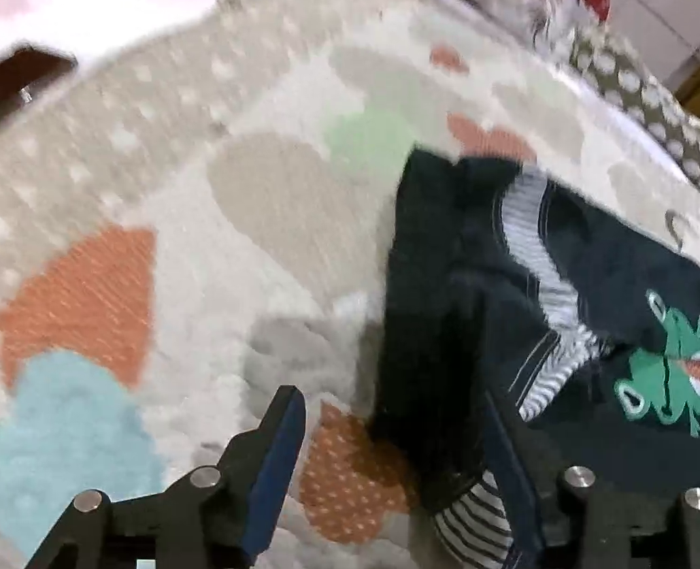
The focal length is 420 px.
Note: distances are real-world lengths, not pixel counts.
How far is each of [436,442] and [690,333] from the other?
0.292 m

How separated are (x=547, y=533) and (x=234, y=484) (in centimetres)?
6.1

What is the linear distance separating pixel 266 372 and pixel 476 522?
10.2 cm

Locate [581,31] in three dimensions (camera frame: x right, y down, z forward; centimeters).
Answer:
(40.9, -46.7, 57.3)

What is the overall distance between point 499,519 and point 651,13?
88.95 inches

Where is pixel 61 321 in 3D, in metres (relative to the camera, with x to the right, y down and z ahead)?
(-0.118, 0.015, 0.141)

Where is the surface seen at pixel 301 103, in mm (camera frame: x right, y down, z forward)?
(-36, -125, 270)

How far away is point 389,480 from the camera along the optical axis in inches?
6.25

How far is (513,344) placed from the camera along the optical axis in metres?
0.165

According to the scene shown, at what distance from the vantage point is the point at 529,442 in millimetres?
85

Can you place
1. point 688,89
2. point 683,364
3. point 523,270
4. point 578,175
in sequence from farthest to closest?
point 688,89 > point 578,175 > point 683,364 > point 523,270

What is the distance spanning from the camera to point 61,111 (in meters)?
0.187

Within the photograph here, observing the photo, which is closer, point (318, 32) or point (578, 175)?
point (318, 32)

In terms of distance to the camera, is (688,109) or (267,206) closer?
(267,206)

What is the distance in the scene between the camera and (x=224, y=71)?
259mm

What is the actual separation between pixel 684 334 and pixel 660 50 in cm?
204.4

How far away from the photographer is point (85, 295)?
152 mm

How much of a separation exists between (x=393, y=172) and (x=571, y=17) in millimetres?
683

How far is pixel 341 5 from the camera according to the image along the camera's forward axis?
1.216ft

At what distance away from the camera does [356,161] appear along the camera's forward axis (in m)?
0.257

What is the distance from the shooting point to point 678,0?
1151 mm

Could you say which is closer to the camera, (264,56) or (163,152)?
(163,152)

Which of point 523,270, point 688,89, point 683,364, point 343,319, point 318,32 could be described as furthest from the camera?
point 688,89
